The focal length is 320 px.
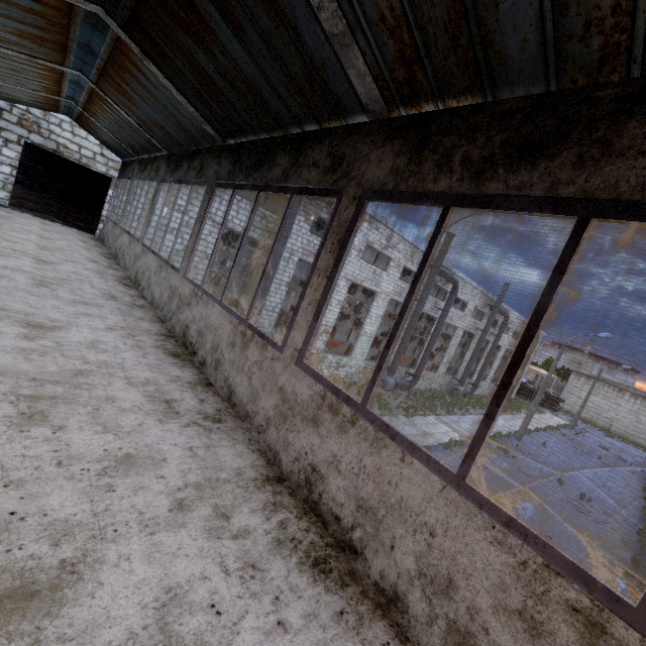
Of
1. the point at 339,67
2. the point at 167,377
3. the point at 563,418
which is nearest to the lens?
the point at 339,67

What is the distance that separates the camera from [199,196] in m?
13.7

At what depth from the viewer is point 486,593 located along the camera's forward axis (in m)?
1.48

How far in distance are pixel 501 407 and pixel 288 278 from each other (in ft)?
54.8

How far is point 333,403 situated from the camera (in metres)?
2.34

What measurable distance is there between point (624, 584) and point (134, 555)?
58.5ft

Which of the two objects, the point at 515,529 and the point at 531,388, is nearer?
the point at 515,529

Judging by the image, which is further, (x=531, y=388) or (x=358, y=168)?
(x=531, y=388)

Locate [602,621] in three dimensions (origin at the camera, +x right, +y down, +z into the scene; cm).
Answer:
(104, 111, 121)

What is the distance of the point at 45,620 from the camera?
1.21m

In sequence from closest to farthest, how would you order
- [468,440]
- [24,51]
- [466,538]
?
1. [466,538]
2. [24,51]
3. [468,440]

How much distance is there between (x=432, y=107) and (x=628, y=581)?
1836 cm

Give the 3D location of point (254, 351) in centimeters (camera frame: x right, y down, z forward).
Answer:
(-67, 28, 320)

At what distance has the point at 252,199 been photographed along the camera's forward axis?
1206 inches

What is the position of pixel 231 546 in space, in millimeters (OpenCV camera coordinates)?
(-507, 1241, 1793)

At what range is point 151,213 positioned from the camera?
23.7 ft

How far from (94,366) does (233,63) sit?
125 inches

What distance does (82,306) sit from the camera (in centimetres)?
449

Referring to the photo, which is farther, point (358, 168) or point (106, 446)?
point (358, 168)

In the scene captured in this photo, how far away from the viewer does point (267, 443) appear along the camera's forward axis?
2785mm

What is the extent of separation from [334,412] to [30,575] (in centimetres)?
167

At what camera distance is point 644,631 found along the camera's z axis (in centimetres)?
113

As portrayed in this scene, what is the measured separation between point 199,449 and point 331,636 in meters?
1.47
